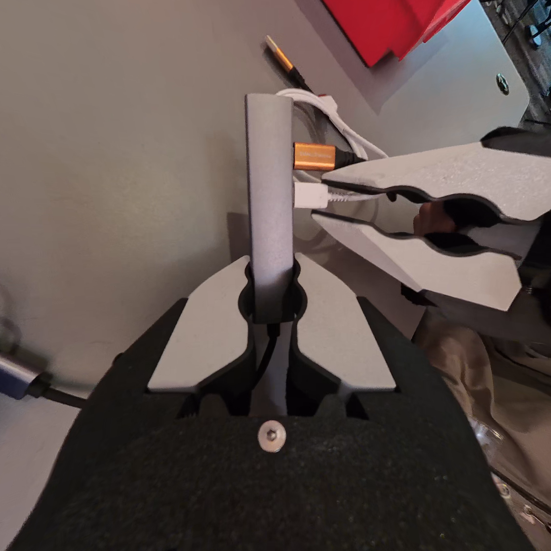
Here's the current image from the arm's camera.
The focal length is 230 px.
The camera depth at the spot at pixel x=402, y=363 is 6.8cm.
Depth-wise, the spot at pixel x=499, y=424 exceeds the spot at pixel x=143, y=346 by 16.3cm.
Between the spot at pixel x=402, y=363 and the spot at pixel x=499, y=424, the distance is 28.5cm.
Looking through the camera, the spot at pixel x=546, y=425 is about 22.6cm away.
Looking at the spot at pixel x=492, y=292 and the spot at pixel x=192, y=259, what sits nearer the lens is the spot at pixel x=492, y=292.
